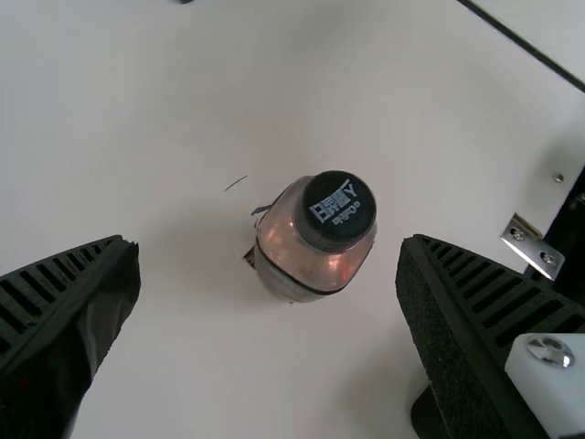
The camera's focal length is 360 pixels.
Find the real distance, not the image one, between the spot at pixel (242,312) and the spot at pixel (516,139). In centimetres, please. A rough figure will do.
37
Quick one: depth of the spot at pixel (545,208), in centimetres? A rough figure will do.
39
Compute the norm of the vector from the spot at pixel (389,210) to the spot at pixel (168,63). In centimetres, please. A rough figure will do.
28
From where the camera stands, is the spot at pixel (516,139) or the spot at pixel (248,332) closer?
spot at pixel (248,332)
